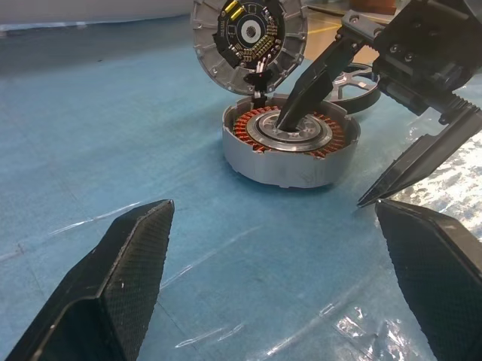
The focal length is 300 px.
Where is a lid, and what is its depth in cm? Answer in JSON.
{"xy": [239, 34], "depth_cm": 21.7}
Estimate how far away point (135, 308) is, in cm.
7.2
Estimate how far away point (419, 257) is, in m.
0.078
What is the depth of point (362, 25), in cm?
17.6
